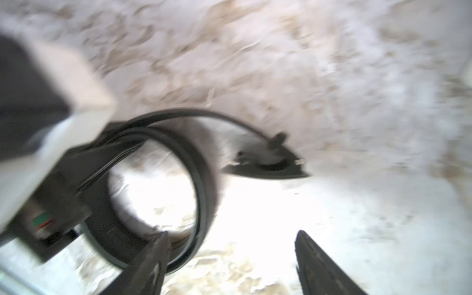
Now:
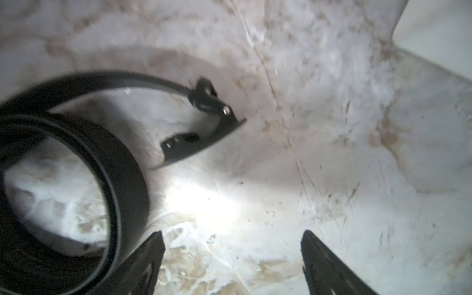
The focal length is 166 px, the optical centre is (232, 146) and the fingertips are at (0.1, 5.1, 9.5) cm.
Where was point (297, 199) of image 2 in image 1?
[348, 217]
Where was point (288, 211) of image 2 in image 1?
[338, 226]
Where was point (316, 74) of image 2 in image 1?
[379, 104]
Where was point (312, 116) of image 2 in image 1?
[371, 142]
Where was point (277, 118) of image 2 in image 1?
[337, 140]
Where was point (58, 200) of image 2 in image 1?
[139, 186]
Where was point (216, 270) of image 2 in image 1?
[263, 270]
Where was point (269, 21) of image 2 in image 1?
[338, 56]
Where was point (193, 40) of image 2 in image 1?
[269, 68]
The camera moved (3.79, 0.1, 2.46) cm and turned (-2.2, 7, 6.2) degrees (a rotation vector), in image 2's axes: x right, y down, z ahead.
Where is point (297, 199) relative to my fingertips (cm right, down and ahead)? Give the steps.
Match in image 1: (348, 217)
Lens distortion: small
With the camera's turn undone = (348, 217) rotated by (2.2, -7, -6.2) degrees = (325, 194)
Disparity in x = 325 - 297 = 28 px
Pixels from centre = 325 - 232 = 93 px
Depth = (focal length · move right - pixels from centre · move ahead) / disparity = (166 · 3.79 - 93 · 2.46) / 28 = (629.14 - 228.78) / 28 = 400.36 / 28 = 14.3 cm
Right of the camera ≈ 5.6 cm
Down from the camera ≈ 4.3 cm
Offset = (right, down, depth) - fingertips = (5.6, 4.3, 14.3) - (0.1, 5.1, 9.5) = (5.5, -0.8, 4.8) cm
If I closed now, would that point be between the fingertips? no
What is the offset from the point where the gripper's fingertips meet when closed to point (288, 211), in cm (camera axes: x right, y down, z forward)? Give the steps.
Match in image 1: (338, 226)
Lens distortion: small
With the camera's turn undone = (338, 226) rotated by (2.2, -7, -6.2) degrees = (317, 203)
Disparity in x = 317 - 288 = 29 px
Pixels from centre = 317 - 232 = 85 px
Depth = (focal length · move right - pixels from centre · move ahead) / disparity = (166 · 3.79 - 85 · 2.46) / 29 = (629.14 - 209.1) / 29 = 420.04 / 29 = 14.5 cm
Right of the camera ≈ 4.9 cm
Down from the camera ≈ 5.2 cm
Offset = (right, down, depth) - fingertips = (4.9, 5.2, 14.5) - (0.1, 5.1, 9.5) = (4.8, 0.1, 5.0) cm
If I closed now, would that point be between the fingertips? no
